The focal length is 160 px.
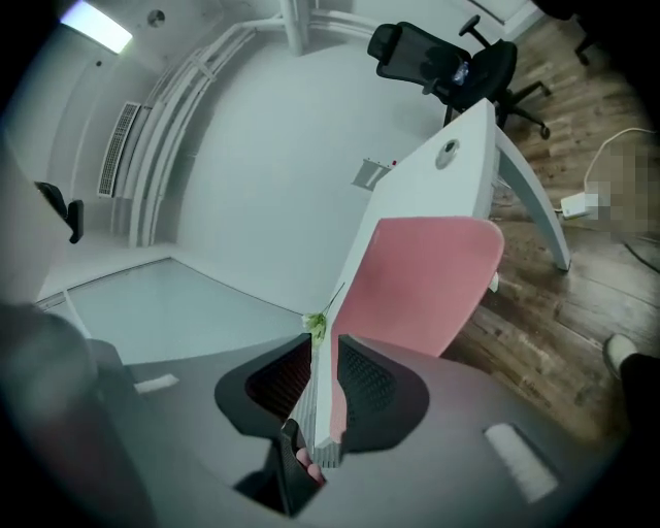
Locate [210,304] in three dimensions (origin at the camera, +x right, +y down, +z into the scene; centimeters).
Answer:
(-73.7, 27.8, 80.7)

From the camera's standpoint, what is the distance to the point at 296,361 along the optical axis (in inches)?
3.47

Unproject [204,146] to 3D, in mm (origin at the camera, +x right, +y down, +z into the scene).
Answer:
(-1177, -1064, 1028)

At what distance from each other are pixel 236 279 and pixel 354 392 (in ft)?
4.459

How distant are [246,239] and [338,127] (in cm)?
114.3

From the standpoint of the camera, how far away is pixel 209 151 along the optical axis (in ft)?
3.406

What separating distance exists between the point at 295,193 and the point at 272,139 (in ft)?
1.676

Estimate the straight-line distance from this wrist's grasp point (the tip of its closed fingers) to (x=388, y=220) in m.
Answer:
0.336

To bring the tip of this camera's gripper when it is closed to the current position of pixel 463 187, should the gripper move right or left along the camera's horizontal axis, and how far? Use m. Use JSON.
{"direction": "right", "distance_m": 0.182}

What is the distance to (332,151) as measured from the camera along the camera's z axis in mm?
1026

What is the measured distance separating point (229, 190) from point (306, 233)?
2.529 feet

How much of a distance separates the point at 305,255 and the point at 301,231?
179 millimetres

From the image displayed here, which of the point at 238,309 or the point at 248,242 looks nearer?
the point at 238,309

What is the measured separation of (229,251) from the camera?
3.823 ft

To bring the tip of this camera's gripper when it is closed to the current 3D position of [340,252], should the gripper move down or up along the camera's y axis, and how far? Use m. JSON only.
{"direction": "up", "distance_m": 0.111}

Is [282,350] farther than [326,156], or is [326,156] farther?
[326,156]

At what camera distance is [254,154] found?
104.6 centimetres

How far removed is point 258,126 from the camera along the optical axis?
99.4 cm

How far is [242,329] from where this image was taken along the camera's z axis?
2.486ft

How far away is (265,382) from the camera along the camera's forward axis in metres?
0.061

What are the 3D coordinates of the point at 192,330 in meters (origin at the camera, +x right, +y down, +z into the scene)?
(-0.671, 0.345, 0.573)

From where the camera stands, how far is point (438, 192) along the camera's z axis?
20.6cm

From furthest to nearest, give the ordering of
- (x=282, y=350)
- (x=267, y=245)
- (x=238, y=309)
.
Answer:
(x=267, y=245)
(x=238, y=309)
(x=282, y=350)

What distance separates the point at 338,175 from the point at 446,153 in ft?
3.187

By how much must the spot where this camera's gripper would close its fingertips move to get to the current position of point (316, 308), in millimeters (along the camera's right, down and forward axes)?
(-102, 336, 1092)

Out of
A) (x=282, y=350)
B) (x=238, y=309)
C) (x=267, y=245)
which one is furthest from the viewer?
(x=267, y=245)

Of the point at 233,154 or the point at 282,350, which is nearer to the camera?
the point at 282,350
